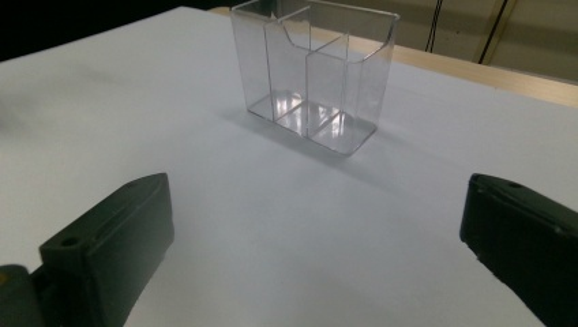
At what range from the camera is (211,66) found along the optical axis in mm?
397

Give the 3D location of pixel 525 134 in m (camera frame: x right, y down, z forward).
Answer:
(0.213, -0.027, 0.263)

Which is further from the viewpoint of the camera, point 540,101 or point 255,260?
point 540,101

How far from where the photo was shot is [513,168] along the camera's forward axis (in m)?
0.233

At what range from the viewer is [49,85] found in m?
0.380

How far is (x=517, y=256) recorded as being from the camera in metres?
0.069

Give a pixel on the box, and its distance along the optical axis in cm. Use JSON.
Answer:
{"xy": [312, 74], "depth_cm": 22.0}

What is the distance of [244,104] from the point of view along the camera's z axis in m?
0.323

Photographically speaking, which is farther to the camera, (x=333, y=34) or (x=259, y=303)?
(x=333, y=34)

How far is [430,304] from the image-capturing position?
16.2 centimetres

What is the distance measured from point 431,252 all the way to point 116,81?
1.324 feet

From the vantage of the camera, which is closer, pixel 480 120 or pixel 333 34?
pixel 333 34

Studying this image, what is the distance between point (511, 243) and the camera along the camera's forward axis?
7.0cm

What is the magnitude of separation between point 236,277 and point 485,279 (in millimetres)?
147

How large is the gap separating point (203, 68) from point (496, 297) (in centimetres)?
38.0

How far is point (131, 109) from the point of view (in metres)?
0.328

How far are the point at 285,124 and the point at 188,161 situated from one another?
0.094 metres

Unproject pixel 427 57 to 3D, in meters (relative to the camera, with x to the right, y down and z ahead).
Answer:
(0.206, -0.157, 0.434)
